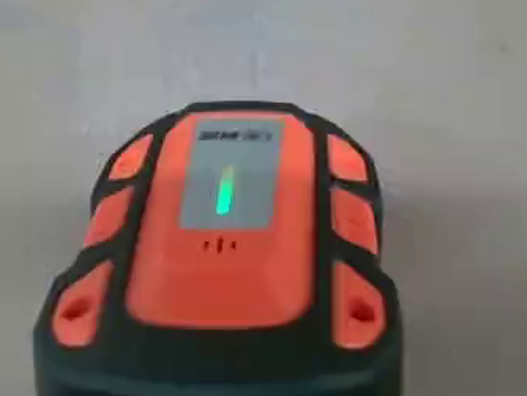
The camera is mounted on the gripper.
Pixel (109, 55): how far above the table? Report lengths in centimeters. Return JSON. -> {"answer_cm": 0.0}
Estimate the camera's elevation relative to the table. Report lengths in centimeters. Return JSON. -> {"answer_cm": 21.4}
